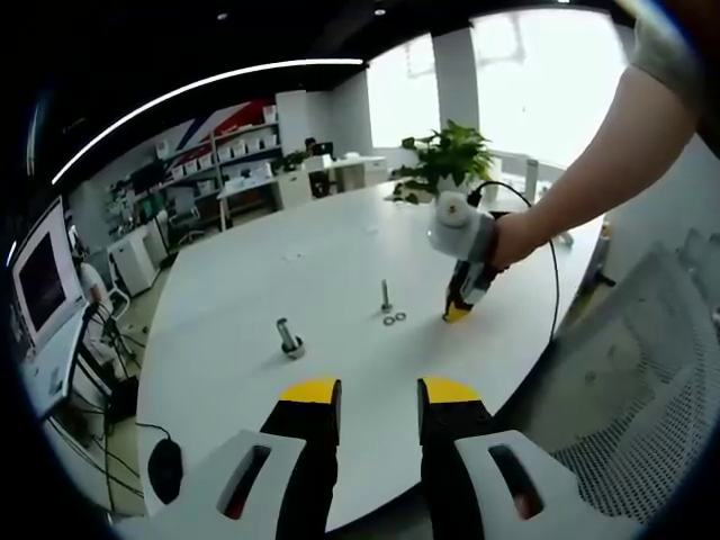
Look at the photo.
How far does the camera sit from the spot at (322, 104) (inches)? That's 177.4in.
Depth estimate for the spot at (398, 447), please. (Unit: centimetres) Its depth is about 21.8cm.
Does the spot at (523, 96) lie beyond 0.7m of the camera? yes
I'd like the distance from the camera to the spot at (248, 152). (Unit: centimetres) About 410.4cm from the camera.
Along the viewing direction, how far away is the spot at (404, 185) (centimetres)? Roughly 94.6cm from the viewpoint.
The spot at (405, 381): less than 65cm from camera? yes
